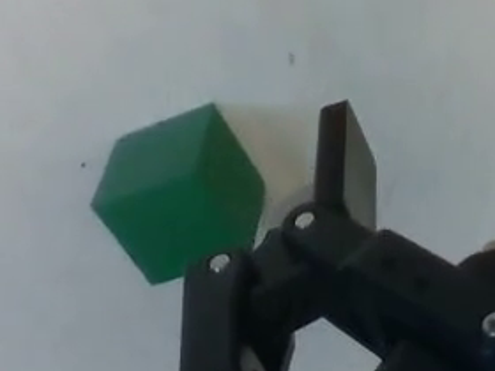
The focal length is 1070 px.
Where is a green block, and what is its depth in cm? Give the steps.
Location: (179, 198)
Edges: (106, 226), (250, 163)
Size in the image = sqrt((250 - 106)**2 + (226 - 163)**2) = 157 px
Real size ~ 6.9 cm
Distance = focal length * real size / size in the image = 1070 * 6.9 / 157 = 47.0 cm
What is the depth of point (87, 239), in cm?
51.4
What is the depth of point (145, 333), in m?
0.551
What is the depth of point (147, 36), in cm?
44.3
